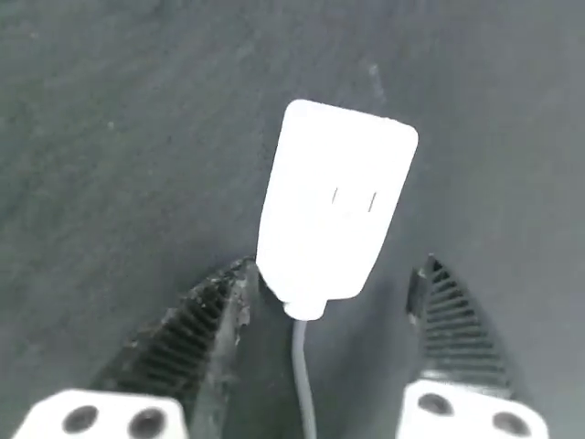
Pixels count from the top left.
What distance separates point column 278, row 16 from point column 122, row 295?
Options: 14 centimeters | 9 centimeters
9 centimeters
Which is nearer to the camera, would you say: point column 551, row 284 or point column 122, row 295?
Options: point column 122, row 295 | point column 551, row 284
point column 122, row 295
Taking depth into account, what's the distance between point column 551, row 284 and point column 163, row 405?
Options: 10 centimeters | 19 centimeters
19 centimeters
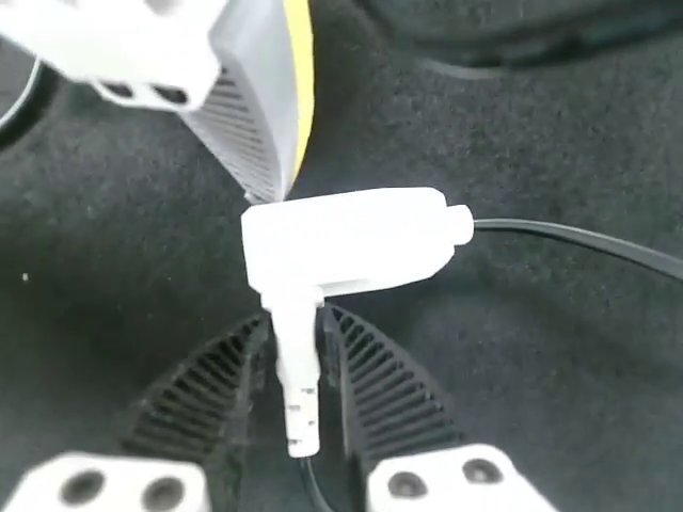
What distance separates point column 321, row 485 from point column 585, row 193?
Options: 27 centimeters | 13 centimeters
13 centimeters
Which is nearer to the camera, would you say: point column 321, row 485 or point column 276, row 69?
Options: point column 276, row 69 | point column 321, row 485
point column 276, row 69
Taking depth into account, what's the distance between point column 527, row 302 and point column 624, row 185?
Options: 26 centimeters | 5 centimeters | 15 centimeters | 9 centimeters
5 centimeters
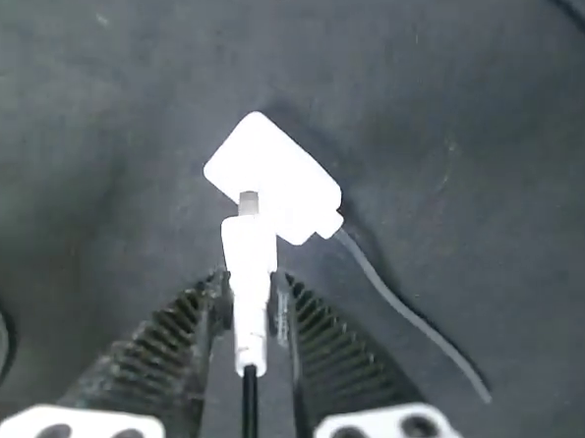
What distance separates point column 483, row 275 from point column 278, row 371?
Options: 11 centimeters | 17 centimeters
11 centimeters
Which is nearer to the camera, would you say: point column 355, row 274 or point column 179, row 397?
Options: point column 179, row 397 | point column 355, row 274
point column 179, row 397
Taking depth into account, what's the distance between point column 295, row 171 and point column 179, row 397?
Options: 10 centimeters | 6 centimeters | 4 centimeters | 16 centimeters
10 centimeters
